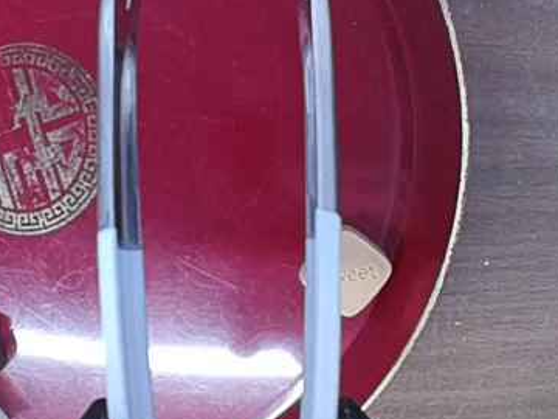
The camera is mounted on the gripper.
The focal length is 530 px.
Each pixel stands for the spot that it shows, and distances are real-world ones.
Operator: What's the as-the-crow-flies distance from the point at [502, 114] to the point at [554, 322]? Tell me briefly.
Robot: Around 8.8 cm.
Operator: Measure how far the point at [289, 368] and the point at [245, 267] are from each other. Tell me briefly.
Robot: Best guess: 4.2 cm.
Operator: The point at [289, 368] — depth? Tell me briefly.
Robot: 18.8 cm, roughly.
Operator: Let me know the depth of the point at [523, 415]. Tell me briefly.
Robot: Close to 20.1 cm.
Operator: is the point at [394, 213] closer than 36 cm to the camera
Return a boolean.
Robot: True
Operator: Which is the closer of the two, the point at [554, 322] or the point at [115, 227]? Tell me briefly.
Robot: That would be the point at [115, 227].
